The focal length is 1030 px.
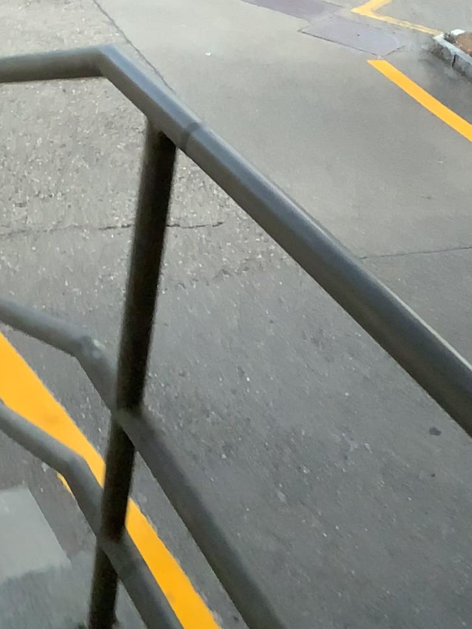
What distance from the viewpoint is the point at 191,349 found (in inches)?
153

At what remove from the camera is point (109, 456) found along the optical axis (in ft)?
4.81

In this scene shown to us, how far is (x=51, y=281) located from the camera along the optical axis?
13.5 feet

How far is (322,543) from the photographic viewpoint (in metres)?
3.17

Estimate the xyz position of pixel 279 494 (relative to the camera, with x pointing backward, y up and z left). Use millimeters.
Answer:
(-3314, -562, -136)

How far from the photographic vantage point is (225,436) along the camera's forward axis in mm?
3492

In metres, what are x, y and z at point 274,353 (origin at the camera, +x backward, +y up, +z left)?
(-3.89, -0.15, -0.14)

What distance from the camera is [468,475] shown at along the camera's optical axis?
350cm

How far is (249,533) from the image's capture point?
3.12 meters

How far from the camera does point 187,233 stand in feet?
14.9

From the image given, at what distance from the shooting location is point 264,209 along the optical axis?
954mm

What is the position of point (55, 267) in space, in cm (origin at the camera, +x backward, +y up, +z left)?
(-418, 19, 72)
